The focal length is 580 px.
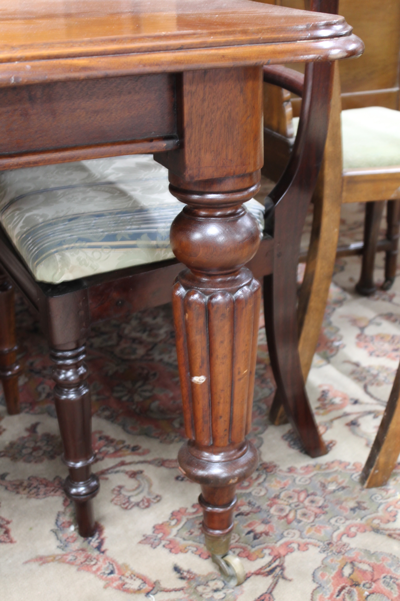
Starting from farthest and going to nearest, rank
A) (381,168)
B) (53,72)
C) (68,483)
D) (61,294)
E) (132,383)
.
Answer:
(132,383)
(381,168)
(68,483)
(61,294)
(53,72)

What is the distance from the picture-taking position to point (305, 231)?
2.43 metres

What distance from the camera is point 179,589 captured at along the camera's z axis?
36.9 inches

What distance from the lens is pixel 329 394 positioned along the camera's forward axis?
1.46 metres

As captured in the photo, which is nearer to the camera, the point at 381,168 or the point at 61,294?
the point at 61,294

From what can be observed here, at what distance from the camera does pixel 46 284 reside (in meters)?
0.86

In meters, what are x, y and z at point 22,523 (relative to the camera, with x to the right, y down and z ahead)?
(-0.33, 0.42, 1.08)

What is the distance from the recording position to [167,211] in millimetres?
922

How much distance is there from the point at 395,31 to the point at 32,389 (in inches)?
49.7

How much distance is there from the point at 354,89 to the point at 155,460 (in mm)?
1034

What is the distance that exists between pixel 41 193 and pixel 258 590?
2.46 ft

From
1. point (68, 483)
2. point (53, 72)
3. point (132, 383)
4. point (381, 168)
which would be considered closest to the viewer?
point (53, 72)

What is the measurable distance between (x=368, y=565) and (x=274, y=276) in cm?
52

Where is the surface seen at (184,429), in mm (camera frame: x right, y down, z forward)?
(-36, 298, 1336)

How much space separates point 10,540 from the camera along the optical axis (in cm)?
105

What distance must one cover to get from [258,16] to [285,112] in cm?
55

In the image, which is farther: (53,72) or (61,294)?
(61,294)

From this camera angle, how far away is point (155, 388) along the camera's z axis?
1490 millimetres

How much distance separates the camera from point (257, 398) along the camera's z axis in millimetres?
1440

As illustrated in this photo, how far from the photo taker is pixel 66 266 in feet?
2.72

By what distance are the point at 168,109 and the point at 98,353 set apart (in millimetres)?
1141

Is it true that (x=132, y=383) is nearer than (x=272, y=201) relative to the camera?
No

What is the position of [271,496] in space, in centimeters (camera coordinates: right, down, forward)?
(14, 38, 113)
